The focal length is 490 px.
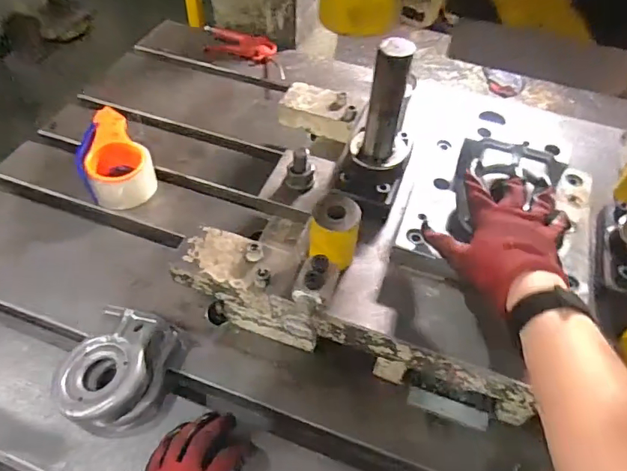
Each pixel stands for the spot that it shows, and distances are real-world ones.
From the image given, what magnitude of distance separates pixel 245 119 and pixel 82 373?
48.5 cm

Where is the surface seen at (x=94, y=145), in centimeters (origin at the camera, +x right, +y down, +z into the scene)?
(-32.3, -13.2, 72.2)

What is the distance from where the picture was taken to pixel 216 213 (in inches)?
27.78

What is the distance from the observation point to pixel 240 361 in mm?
585

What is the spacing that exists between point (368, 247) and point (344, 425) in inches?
7.94

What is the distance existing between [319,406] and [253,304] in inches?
5.61

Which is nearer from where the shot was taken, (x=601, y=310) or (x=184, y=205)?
(x=601, y=310)

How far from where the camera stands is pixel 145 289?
23.81 inches

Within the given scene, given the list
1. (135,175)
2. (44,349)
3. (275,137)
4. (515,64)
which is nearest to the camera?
(515,64)

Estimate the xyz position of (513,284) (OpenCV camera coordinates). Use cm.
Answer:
(16.8, 4.1, 41.1)

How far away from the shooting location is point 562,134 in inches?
33.80

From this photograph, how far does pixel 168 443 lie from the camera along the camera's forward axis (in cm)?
47.7

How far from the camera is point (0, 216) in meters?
0.679

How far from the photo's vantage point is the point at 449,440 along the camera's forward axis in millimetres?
524

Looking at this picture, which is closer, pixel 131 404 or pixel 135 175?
pixel 131 404

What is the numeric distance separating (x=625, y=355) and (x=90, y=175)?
27.08 inches

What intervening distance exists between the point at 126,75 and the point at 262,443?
72.8 cm

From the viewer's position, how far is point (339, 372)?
0.574 meters

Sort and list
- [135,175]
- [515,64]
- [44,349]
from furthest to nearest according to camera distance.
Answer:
1. [135,175]
2. [44,349]
3. [515,64]

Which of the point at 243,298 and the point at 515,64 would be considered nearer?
the point at 515,64

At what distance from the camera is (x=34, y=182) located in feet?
2.388

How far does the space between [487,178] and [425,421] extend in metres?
0.274

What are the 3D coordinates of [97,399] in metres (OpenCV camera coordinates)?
(-0.228, 0.172, 0.516)
